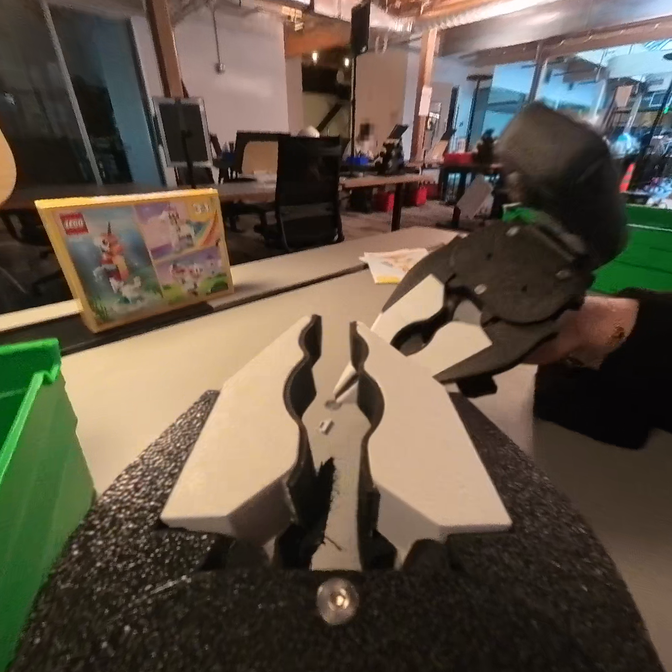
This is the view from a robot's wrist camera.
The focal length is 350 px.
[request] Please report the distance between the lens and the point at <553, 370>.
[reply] About 334mm.
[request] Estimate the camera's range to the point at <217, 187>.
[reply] About 2625mm.
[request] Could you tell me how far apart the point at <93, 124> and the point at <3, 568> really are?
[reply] About 6674mm.
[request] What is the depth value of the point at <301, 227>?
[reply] About 2348mm.
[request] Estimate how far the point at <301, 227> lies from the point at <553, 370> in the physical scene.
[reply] About 2193mm.
